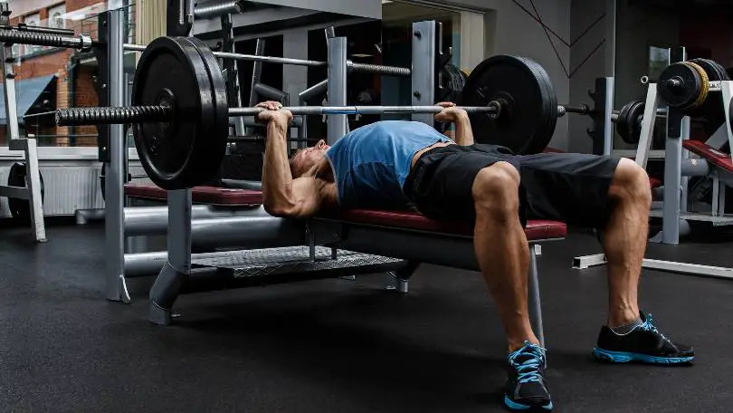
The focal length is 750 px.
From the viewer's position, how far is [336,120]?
2975 millimetres

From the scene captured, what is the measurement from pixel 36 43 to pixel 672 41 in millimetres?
6763

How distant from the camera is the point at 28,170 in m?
4.57

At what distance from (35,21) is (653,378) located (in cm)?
532

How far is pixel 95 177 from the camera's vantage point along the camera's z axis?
5.60 meters

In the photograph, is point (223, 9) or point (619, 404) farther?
point (223, 9)

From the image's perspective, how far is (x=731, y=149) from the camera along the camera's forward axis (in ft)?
14.2

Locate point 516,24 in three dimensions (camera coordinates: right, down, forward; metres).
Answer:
(1.50, -1.81, 7.44)

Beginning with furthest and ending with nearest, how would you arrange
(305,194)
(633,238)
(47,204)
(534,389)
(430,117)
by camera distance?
(47,204) → (430,117) → (305,194) → (633,238) → (534,389)

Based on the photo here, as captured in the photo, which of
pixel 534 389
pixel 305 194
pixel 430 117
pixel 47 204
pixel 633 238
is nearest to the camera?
pixel 534 389

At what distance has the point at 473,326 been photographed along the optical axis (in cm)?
238

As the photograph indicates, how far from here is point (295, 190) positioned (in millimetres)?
2246

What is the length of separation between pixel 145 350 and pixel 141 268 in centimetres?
80

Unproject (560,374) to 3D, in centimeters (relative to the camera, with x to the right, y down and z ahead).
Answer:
(48, 42, 186)

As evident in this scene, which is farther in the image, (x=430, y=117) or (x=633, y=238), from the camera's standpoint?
(x=430, y=117)

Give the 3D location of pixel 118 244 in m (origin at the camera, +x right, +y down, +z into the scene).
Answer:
(-0.90, 0.14, 2.70)

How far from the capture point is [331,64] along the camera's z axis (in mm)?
2912

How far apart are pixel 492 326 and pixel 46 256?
253 centimetres

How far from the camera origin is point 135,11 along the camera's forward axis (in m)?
5.60

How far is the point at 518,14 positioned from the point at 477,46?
1.89 ft

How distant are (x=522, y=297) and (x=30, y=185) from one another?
3.76 metres

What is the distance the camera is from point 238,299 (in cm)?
284

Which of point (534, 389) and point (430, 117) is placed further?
point (430, 117)
